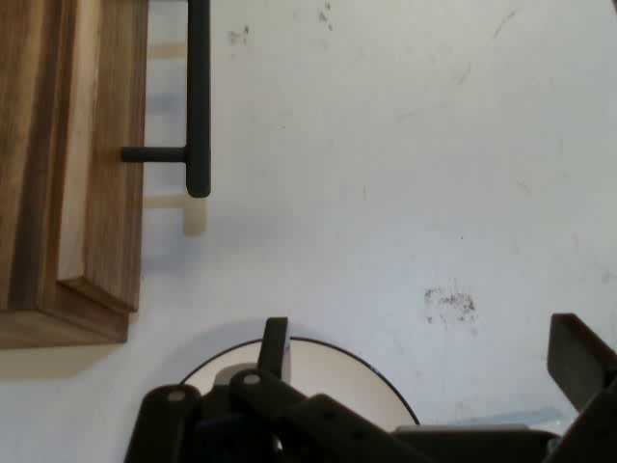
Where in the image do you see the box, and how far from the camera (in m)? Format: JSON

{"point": [68, 164], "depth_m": 0.308}

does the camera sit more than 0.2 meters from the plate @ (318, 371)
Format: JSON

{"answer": true}

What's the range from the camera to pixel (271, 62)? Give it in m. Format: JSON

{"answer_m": 0.472}

